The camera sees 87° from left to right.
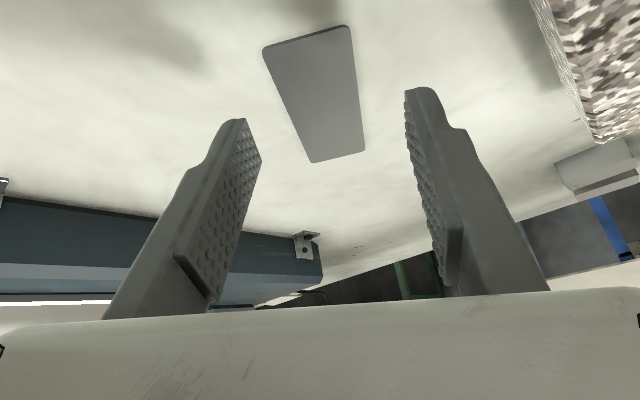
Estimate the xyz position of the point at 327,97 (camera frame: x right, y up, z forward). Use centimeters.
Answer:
(0.5, 6.2, 20.5)

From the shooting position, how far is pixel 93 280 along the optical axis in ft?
0.89

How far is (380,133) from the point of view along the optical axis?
0.26m

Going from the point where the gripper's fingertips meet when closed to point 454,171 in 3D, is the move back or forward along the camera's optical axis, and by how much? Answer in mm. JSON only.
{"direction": "back", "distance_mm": 59}

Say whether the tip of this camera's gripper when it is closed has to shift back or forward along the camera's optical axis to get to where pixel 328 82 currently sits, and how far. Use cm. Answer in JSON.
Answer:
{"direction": "forward", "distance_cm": 5.1}

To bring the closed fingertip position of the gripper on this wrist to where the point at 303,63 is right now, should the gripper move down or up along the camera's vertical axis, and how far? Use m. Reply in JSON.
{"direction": "up", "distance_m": 0.038}

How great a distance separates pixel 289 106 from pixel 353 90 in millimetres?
40

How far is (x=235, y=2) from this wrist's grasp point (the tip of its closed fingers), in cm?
6.3

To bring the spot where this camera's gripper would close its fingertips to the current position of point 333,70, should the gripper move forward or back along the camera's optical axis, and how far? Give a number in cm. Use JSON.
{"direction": "forward", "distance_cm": 4.3}

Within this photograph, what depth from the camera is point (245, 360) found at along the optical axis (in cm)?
4.6

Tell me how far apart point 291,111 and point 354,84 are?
0.137 feet

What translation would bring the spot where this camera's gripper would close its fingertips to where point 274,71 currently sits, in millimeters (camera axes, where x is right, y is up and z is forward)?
(-27, 34, 37)

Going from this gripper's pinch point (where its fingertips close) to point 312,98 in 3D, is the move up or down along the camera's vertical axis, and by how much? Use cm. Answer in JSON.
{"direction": "up", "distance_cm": 2.7}

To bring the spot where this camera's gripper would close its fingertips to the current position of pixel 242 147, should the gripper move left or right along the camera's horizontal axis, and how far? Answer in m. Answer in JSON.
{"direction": "left", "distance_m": 0.032}

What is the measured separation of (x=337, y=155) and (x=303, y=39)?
0.380 ft

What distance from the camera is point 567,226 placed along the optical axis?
2453mm

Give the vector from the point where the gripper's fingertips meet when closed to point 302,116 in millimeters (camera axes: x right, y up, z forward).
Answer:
(-14, 20, 75)

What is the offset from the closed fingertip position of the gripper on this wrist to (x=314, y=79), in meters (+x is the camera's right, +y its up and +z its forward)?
(-0.006, 0.034, 0.047)

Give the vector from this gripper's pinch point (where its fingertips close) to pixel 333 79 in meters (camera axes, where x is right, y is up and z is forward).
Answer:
(0.004, 0.034, 0.050)

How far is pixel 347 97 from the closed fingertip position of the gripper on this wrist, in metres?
0.07
